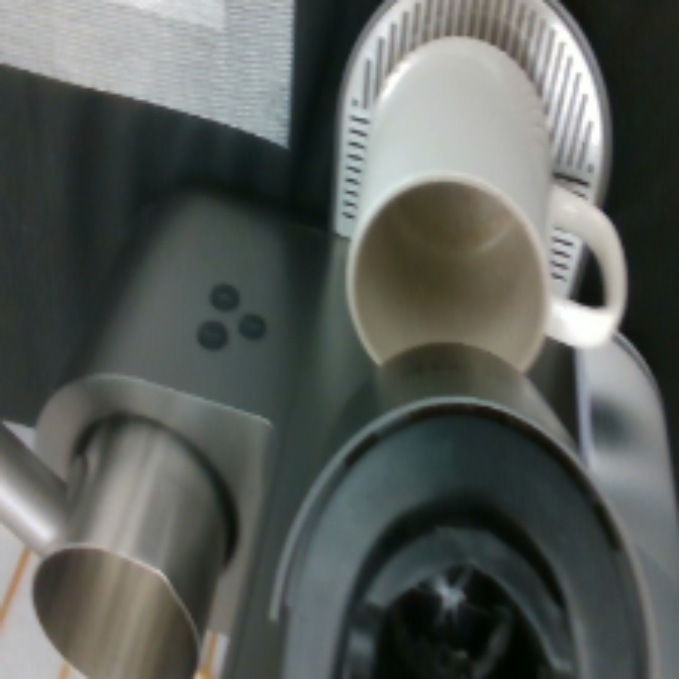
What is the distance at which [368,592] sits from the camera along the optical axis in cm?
20.4

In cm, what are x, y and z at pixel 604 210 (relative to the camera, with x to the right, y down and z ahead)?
(14.9, -5.1, 43.9)

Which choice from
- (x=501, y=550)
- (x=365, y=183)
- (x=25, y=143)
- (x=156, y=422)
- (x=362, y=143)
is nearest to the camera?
(x=501, y=550)

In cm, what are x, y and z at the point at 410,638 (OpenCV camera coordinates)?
(1.7, 5.5, 20.8)

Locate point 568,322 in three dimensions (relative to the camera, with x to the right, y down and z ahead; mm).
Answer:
(103, -6, 353)

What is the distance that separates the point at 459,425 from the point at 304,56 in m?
0.267

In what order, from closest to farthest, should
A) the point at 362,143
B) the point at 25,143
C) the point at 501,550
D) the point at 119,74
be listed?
the point at 501,550 → the point at 362,143 → the point at 119,74 → the point at 25,143

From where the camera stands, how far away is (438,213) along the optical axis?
43.0 centimetres

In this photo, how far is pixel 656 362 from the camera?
0.477 metres

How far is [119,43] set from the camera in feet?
1.491

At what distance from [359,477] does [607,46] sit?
26.8 centimetres

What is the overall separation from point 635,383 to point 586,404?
0.052 metres

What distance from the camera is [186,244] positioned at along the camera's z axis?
442 millimetres

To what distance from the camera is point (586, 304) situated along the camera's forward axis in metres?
0.458

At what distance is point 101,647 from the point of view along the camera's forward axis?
0.424 m

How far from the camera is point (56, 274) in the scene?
0.545 metres

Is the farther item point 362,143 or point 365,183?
point 362,143

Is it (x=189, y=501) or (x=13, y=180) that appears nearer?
(x=189, y=501)

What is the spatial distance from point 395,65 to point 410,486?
232 mm

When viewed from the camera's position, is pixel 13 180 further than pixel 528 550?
Yes

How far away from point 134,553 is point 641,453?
0.925 ft

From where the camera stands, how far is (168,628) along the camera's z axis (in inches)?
16.99

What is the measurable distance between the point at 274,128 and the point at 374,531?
11.23 inches
